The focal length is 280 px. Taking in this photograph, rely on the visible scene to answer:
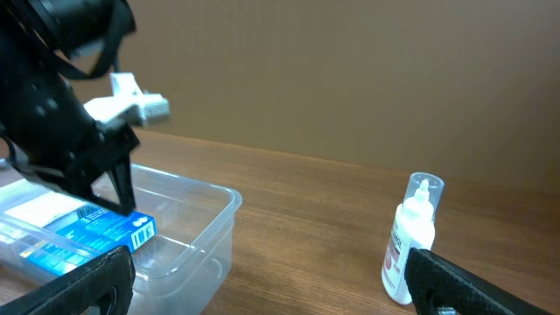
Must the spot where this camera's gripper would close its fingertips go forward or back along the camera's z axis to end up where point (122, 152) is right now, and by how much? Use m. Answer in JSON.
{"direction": "forward", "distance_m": 0.150}

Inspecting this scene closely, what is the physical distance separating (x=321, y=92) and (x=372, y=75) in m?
0.10

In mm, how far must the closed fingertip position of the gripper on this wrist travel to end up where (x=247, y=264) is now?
269

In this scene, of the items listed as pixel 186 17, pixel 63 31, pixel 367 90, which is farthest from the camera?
pixel 186 17

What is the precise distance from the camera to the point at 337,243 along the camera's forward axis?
0.38 metres

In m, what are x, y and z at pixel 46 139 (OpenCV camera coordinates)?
(-0.172, -0.013, 0.209)

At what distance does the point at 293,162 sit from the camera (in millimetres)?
617

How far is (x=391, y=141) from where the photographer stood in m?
0.58

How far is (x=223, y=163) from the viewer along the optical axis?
596 millimetres

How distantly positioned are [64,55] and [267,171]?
0.40 metres

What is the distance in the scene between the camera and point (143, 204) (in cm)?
37.8

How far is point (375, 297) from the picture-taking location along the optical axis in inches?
12.14

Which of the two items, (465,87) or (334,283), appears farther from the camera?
(465,87)

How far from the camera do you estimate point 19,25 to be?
0.636ft

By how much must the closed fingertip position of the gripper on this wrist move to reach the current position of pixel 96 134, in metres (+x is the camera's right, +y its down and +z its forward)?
(-0.149, -0.053, 0.137)

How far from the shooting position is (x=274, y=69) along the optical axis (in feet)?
1.95

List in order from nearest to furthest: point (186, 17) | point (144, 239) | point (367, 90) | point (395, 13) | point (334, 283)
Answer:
point (334, 283), point (144, 239), point (395, 13), point (367, 90), point (186, 17)

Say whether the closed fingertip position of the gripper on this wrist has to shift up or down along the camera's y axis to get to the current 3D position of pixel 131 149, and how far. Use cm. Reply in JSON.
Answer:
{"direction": "up", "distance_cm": 4.1}

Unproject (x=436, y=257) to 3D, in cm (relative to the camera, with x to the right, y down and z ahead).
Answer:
(4.6, 3.0, 8.2)

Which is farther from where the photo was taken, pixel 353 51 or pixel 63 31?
pixel 353 51

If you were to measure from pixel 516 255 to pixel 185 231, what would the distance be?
44.5 centimetres

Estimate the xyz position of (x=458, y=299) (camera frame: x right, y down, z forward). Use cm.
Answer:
(4.6, 3.6, 7.0)

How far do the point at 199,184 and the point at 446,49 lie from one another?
474 millimetres

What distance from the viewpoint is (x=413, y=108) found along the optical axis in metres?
0.55

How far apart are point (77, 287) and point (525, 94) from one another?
64.9 centimetres

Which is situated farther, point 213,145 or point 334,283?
point 213,145

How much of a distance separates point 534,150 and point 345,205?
37.2 centimetres
